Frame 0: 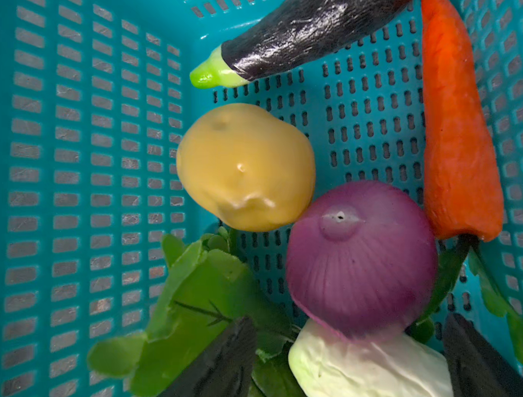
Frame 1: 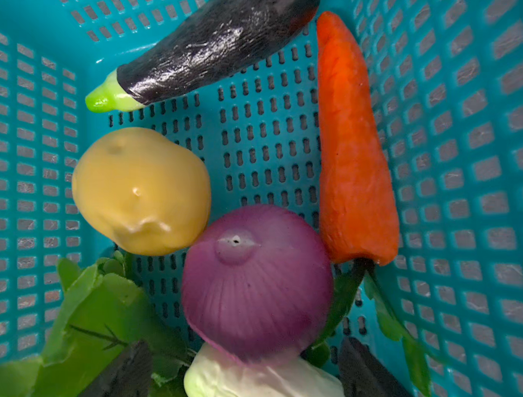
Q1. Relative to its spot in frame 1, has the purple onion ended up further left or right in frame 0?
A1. Right

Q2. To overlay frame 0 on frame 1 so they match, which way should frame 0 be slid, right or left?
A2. Left

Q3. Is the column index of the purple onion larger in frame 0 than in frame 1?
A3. Yes

